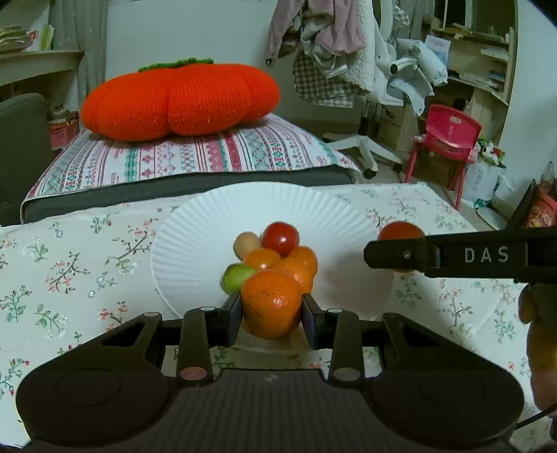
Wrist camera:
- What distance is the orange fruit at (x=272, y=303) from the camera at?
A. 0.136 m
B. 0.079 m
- A
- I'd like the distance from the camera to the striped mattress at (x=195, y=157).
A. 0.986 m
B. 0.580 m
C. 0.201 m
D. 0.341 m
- D
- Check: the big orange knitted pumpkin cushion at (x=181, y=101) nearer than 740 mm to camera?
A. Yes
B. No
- A
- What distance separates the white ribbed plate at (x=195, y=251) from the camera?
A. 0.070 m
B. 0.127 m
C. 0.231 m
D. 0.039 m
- C
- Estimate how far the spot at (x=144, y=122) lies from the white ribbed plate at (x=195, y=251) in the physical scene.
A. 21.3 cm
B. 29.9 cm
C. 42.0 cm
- A
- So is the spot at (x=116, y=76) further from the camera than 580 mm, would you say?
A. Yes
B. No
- A
